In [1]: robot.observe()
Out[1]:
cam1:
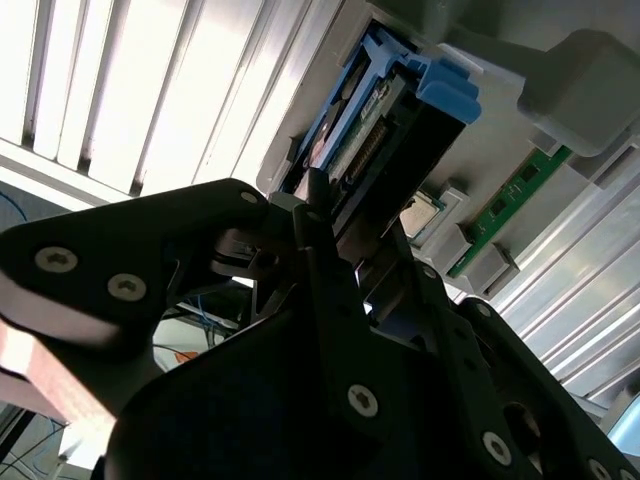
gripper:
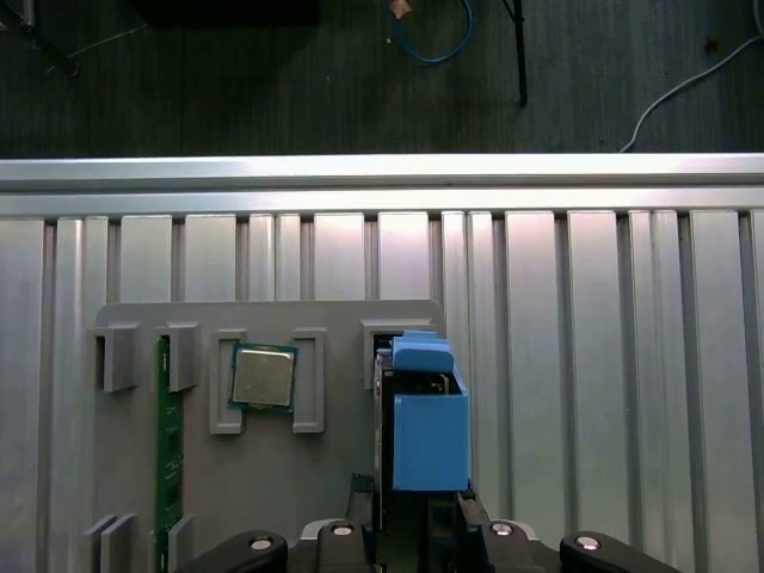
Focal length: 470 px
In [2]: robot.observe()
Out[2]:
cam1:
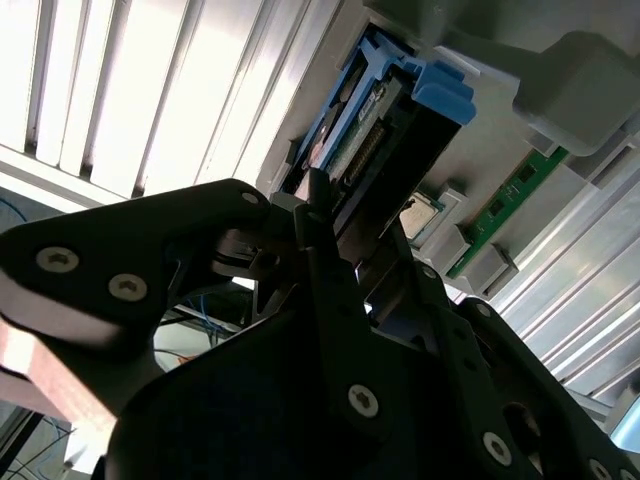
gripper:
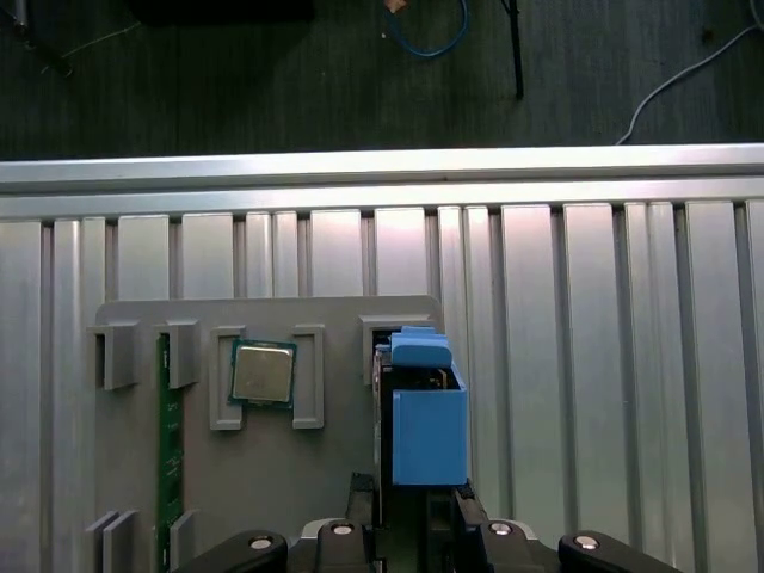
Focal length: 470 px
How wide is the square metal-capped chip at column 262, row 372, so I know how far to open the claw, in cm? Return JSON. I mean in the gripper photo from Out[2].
{"result_cm": 3.5}
